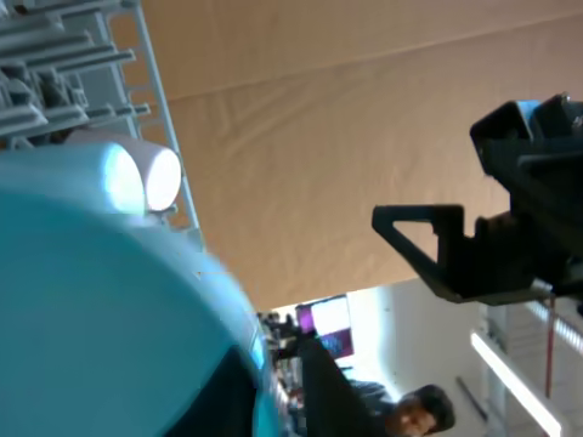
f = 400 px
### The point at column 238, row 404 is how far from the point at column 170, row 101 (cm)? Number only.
61.6

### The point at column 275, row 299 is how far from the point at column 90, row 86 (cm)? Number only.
48.3

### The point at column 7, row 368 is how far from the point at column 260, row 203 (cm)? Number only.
57.4

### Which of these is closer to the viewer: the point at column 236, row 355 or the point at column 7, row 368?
point at column 236, row 355

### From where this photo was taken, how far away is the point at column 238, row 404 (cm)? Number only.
6.4

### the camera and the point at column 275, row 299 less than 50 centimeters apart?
No.

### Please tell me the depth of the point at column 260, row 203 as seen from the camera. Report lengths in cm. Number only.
68.5

